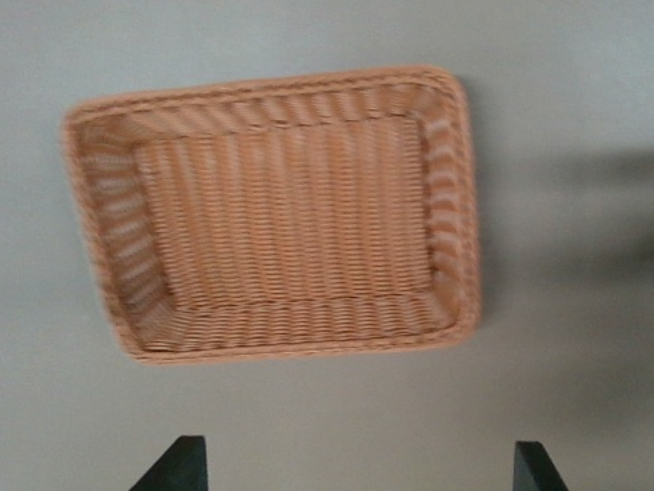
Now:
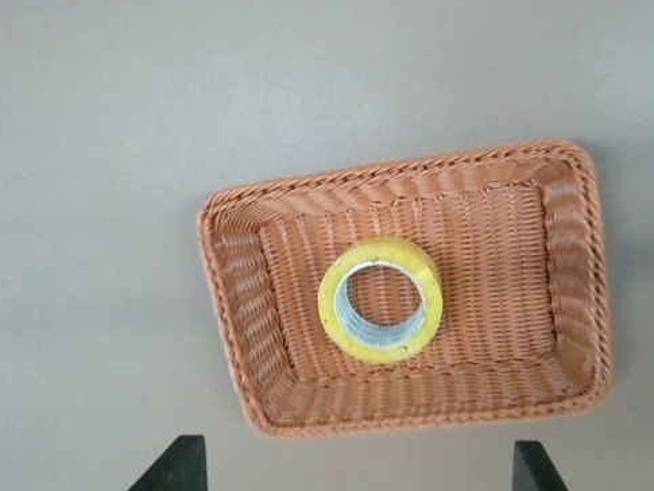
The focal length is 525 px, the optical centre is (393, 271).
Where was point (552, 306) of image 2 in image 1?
[430, 242]
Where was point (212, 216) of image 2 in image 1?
[78, 127]
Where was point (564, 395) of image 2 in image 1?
[435, 328]
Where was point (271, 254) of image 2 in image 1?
[149, 175]
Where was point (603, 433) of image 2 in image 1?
[478, 370]
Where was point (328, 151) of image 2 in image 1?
[209, 71]
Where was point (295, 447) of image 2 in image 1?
[176, 378]
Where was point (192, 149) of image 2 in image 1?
[63, 58]
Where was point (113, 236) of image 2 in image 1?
out of view
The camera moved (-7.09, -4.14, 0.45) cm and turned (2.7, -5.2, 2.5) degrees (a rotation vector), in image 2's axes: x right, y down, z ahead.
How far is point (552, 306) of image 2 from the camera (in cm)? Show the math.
Same point in image 1: (430, 242)
Lens distortion: small
Corrected for the turn = (430, 242) rotated by (-2.7, 5.2, -2.5) degrees = (477, 264)
Shift in x = 477 − 552 = -75 px
Pixels from centre = 477 − 393 = 84 px
Depth = (focal length × move right − pixels from centre × move ahead) ÷ shift = (525 × (-7.09) − 84 × 0.45) ÷ (-75) = (-3722.25 − 37.8) ÷ (-75) = -3760.05 ÷ (-75) = 50.1 cm
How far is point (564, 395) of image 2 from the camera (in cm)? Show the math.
Same point in image 1: (435, 328)
Lens distortion: small
Corrected for the turn = (435, 328) rotated by (-2.7, 5.2, -2.5) degrees = (487, 351)
Shift in x = 487 − 564 = -77 px
Pixels from centre = 487 − 393 = 94 px
Depth = (focal length × move right − pixels from centre × move ahead) ÷ shift = (525 × (-7.09) − 94 × 0.45) ÷ (-77) = (-3722.25 − 42.3) ÷ (-77) = -3764.55 ÷ (-77) = 48.9 cm
